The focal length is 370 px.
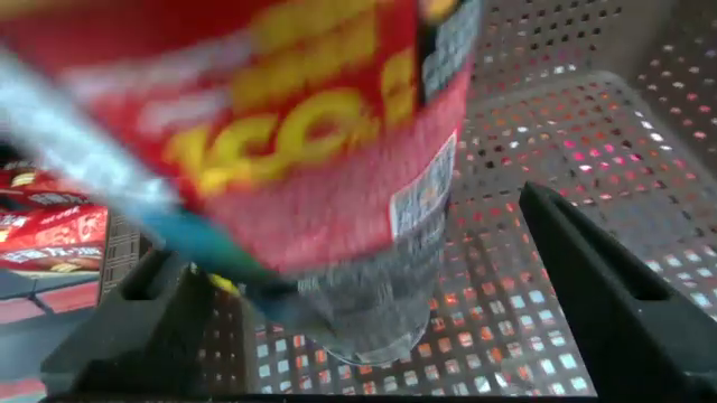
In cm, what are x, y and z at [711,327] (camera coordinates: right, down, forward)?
(6.5, 2.3, 6.6)

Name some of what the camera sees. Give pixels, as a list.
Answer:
- can (314, 146)

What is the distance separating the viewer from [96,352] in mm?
61

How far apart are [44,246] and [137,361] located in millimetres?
480

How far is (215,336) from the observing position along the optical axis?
18.4 centimetres

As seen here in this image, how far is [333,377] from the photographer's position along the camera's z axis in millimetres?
191

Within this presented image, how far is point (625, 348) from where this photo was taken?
0.071 meters

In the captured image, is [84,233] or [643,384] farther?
[84,233]

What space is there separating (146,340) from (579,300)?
0.093 meters

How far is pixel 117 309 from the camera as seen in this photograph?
6.9 cm

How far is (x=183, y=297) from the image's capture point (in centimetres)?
7.7

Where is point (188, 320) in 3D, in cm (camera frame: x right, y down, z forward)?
(-3.7, 2.6, 8.0)

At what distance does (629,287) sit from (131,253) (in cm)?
17.6

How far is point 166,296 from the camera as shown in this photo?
0.073 m

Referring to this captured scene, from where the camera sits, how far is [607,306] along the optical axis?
0.076 meters

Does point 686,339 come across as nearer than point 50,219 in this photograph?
Yes

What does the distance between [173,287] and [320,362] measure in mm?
140
